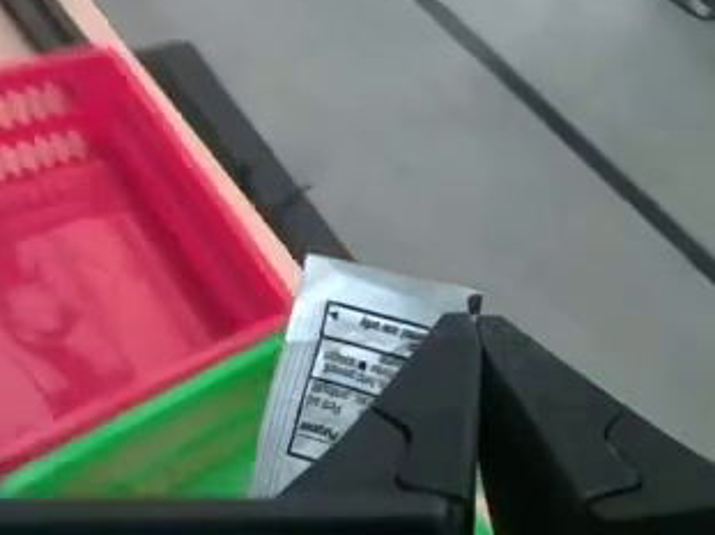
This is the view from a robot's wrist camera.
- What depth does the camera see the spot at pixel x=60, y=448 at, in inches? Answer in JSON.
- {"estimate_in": 8.8}
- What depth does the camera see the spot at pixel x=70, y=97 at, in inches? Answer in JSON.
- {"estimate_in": 12.8}
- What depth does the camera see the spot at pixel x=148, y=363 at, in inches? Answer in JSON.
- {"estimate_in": 12.0}
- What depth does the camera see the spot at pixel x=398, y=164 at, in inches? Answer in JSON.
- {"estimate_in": 64.2}
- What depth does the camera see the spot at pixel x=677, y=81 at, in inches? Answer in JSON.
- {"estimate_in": 83.8}
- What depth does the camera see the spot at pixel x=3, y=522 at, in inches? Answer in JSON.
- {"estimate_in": 1.4}
